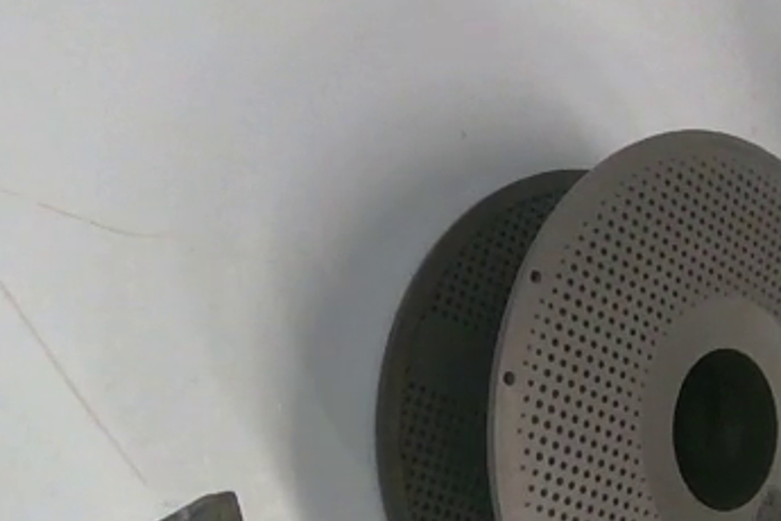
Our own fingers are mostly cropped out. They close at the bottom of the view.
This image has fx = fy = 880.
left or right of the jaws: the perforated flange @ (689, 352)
right
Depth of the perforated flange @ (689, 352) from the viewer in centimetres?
28.1 centimeters
